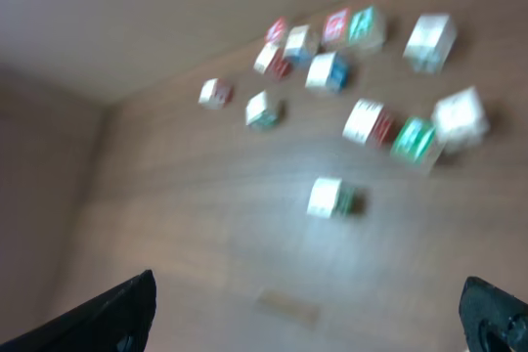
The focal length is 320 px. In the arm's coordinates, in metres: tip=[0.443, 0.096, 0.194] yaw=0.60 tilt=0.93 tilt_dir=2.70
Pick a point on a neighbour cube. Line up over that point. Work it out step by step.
Neighbour cube: at (327, 77)
Where the gripper would land: (453, 288)
Error right in the picture ≈ -0.098 m
Error up in the picture ≈ 0.225 m
Picture right, in the arm's axes = (cos(yaw), sin(yaw)) = (cos(0.60), sin(0.60)) = (0.825, 0.565)
Picture up, in the arm's axes = (-sin(yaw), cos(yaw)) = (-0.565, 0.825)
Move = error right × picture right + error up × picture up = -0.098 × (0.825, 0.565) + 0.225 × (-0.565, 0.825) = (-0.208, 0.130) m
New position = tip + move = (0.443, 0.096) + (-0.208, 0.130) = (0.235, 0.226) m
Distance to move = √((-0.208)² + 0.130²) = 0.245 m
Lined up before moving (within 0.02 m)? 0.245 ≥ 0.02, so no
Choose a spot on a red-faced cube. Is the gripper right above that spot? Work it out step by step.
Red-faced cube: at (371, 121)
Where the gripper would land: (453, 288)
Error right in the picture ≈ -0.049 m
Error up in the picture ≈ 0.152 m
Picture right, in the arm's axes = (cos(yaw), sin(yaw)) = (cos(0.60), sin(0.60)) = (0.825, 0.565)
Picture up, in the arm's axes = (-sin(yaw), cos(yaw)) = (-0.565, 0.825)
Move = error right × picture right + error up × picture up = -0.049 × (0.825, 0.565) + 0.152 × (-0.565, 0.825) = (-0.126, 0.098) m
New position = tip + move = (0.443, 0.096) + (-0.126, 0.098) = (0.317, 0.194) m
Distance to move = √((-0.126)² + 0.098²) = 0.160 m
Lined up (within 0.02 m)? 0.160 ≥ 0.02, so no
